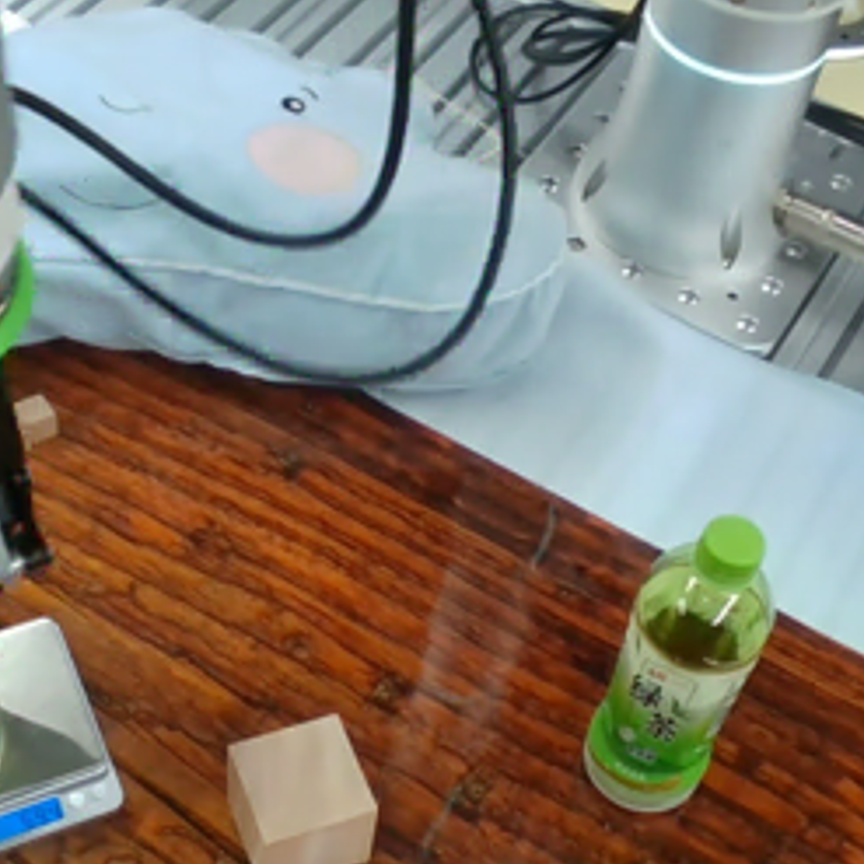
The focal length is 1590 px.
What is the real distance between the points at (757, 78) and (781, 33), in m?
0.035
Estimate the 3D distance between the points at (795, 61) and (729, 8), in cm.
6.2
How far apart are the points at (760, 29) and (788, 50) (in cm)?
2.7
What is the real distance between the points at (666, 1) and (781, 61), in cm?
8.3
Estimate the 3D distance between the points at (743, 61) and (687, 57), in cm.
3.7
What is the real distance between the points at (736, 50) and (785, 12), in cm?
3.9
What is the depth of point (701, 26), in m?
0.999
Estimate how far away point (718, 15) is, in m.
0.987
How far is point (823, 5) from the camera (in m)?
0.983
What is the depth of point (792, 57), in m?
1.007
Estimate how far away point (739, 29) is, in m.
0.989
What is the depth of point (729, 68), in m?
1.012
